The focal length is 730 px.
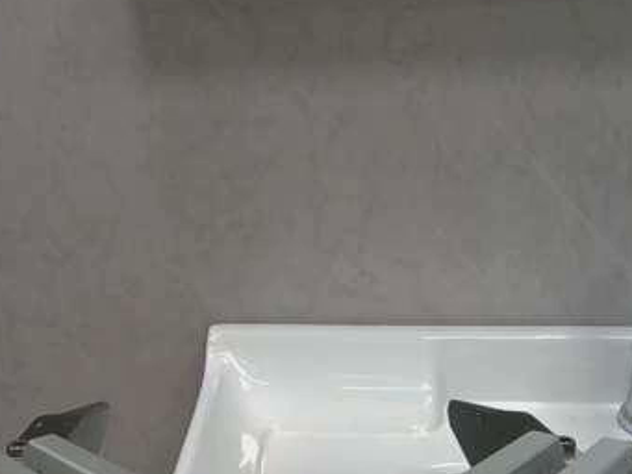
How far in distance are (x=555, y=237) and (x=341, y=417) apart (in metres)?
0.25

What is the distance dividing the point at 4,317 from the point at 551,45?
1.852ft

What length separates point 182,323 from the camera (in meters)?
0.70

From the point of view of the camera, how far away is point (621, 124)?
0.66 metres

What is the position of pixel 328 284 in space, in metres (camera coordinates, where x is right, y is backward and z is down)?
(0.011, -0.690, 0.045)

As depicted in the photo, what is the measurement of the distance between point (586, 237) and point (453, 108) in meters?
0.17

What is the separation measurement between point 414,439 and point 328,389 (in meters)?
0.09

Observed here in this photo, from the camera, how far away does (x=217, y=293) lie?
691 mm

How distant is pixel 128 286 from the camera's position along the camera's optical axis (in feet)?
2.26

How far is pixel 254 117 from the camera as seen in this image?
0.65 m

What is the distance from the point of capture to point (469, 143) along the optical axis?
0.66 meters

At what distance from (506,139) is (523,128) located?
0.02m

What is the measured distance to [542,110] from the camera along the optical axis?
2.132 ft

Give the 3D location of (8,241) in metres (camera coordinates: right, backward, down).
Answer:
(-0.296, -0.675, 0.005)

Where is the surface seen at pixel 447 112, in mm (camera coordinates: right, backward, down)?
(113, -648, -108)

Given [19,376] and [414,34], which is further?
[19,376]

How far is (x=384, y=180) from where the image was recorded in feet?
2.18

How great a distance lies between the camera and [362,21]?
62.6 centimetres

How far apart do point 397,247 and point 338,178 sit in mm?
85
